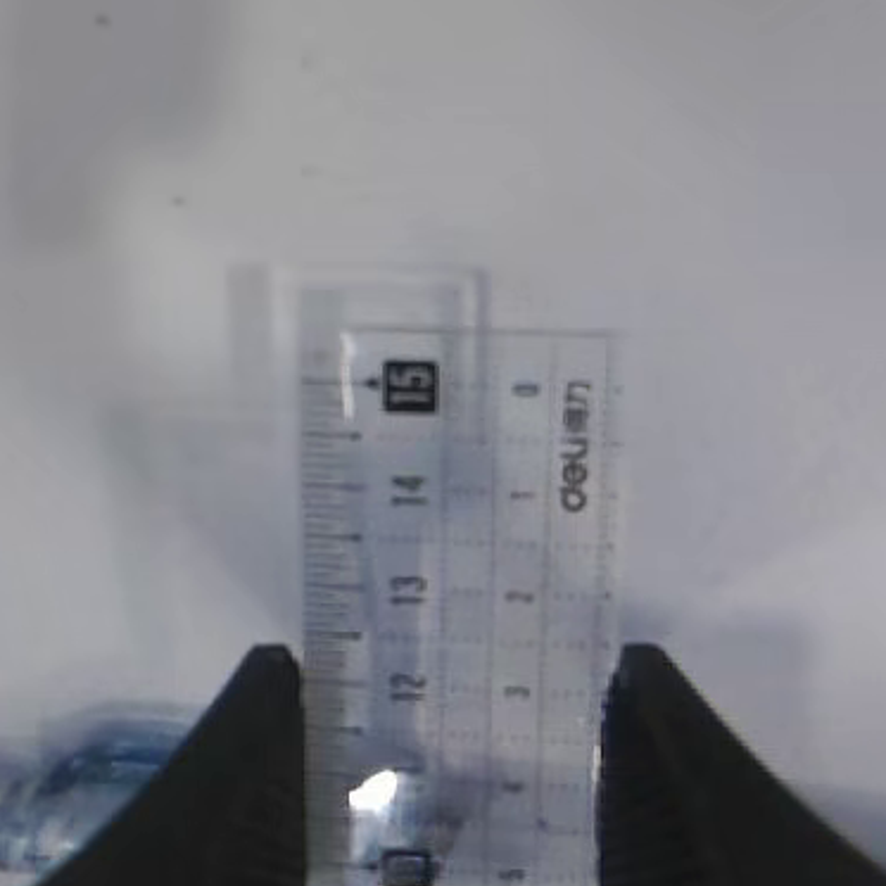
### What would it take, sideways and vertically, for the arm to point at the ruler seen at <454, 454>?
Right: 0.001 metres, then up: 0.016 metres

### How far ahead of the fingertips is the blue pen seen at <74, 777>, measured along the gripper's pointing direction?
About 0.015 metres

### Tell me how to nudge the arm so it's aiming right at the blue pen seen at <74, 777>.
Left: 0.045 metres, then down: 0.024 metres

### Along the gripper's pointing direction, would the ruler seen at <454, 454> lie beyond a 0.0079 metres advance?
Yes

